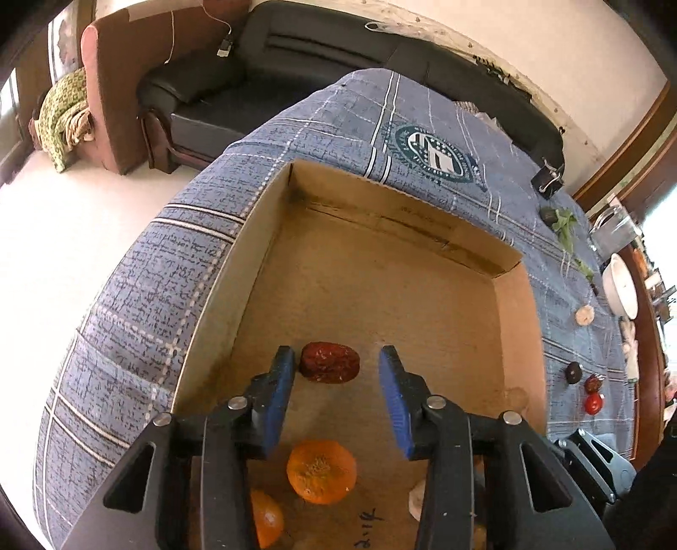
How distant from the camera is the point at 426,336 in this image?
0.517 ft

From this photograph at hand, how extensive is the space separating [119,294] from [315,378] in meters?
0.12

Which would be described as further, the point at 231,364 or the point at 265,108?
the point at 265,108

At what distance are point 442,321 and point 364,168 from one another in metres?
0.14

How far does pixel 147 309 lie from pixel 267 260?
3.00 inches

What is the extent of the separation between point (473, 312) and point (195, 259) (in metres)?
0.19

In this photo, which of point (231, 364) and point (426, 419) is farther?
point (231, 364)

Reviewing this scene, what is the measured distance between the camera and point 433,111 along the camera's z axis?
371 millimetres

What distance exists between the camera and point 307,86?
0.93 metres

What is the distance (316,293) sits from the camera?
150 millimetres

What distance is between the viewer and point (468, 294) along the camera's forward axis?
0.19m

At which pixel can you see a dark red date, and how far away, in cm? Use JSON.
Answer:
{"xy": [330, 363], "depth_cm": 11.8}

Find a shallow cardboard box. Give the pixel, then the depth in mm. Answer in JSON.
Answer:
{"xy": [514, 334], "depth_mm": 169}

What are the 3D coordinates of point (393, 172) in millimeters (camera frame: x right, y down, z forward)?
(49, -98, 209)

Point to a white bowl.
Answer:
[620, 288]

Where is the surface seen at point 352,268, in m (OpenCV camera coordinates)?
(0.009, -0.010, 0.165)

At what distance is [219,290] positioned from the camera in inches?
4.05

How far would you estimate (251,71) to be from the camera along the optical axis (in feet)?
2.98

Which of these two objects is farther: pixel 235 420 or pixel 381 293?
pixel 381 293

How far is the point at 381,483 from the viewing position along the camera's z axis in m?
0.11
